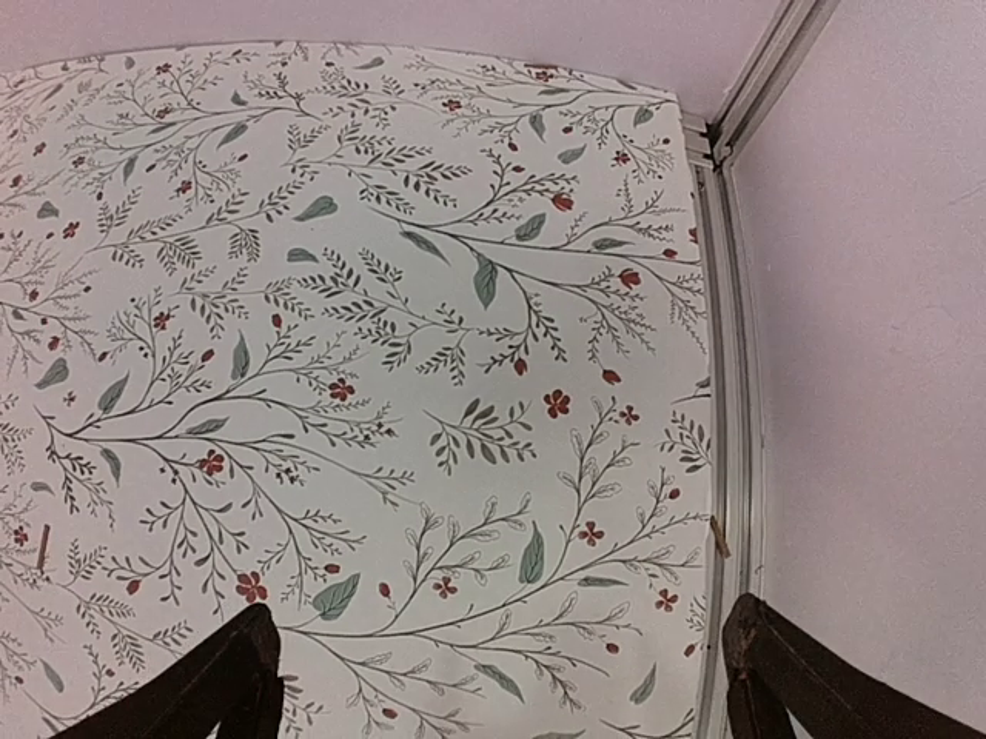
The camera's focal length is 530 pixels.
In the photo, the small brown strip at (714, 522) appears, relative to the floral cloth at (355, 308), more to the right.
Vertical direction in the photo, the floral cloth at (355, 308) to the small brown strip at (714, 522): down.
